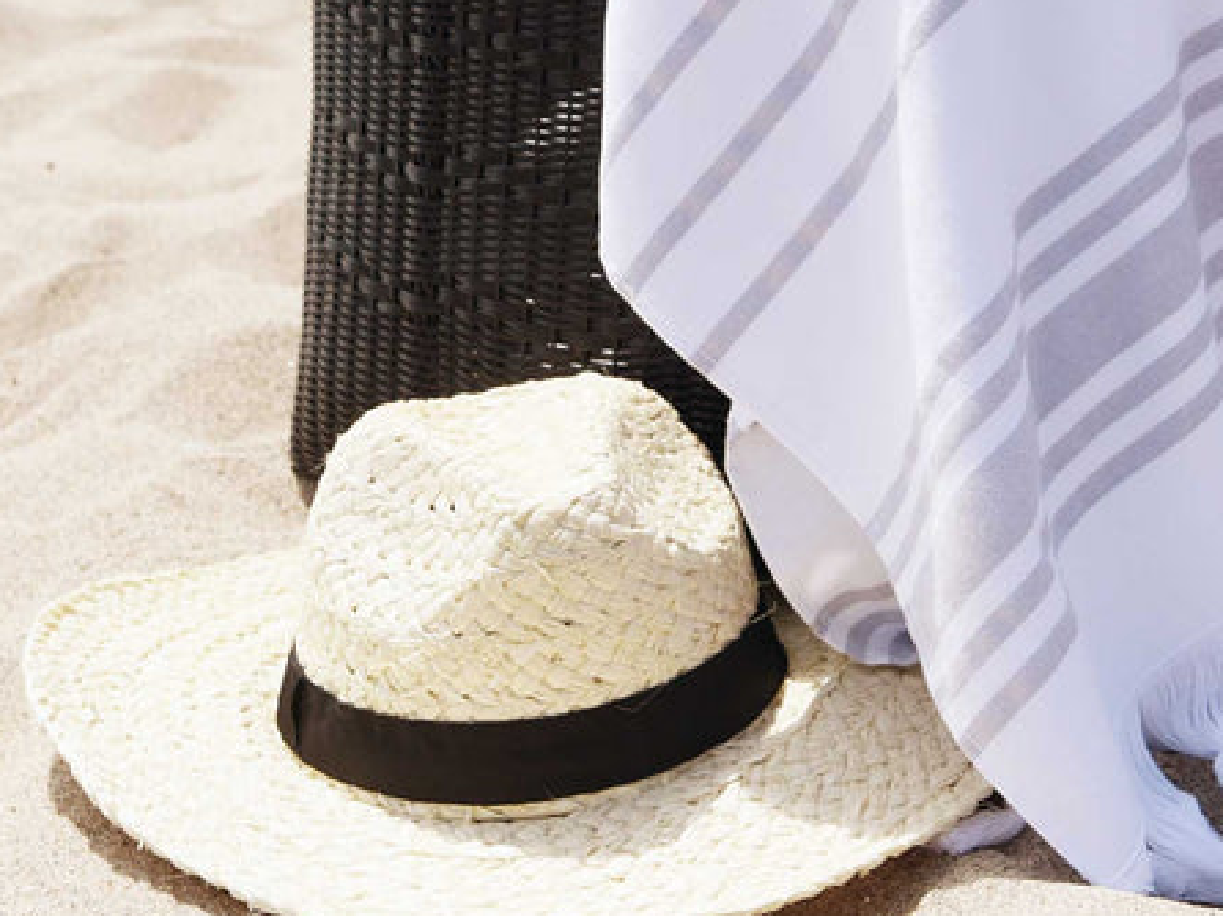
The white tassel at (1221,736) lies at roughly 1.39 m from the camera.
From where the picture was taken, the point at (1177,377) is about 1.40 m away.
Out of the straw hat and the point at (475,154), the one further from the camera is the point at (475,154).
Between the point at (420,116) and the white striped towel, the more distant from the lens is the point at (420,116).
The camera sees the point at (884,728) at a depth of 1.45 m.
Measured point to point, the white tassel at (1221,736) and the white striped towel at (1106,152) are 0.23 m apart.
